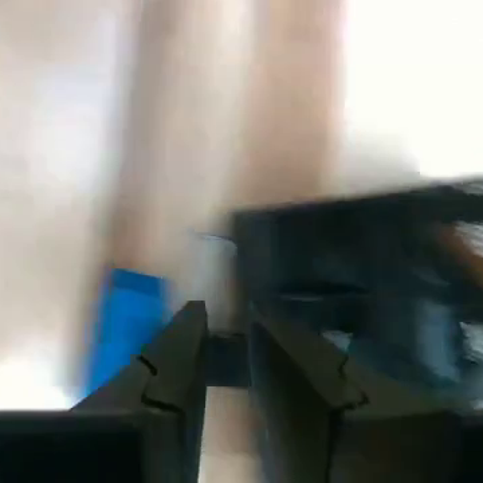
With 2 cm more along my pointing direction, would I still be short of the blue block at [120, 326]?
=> Yes.
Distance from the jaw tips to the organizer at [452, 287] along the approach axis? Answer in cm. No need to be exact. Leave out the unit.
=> 4
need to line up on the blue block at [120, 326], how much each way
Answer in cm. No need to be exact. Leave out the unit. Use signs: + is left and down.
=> (+3, +2)
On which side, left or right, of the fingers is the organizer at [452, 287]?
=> right
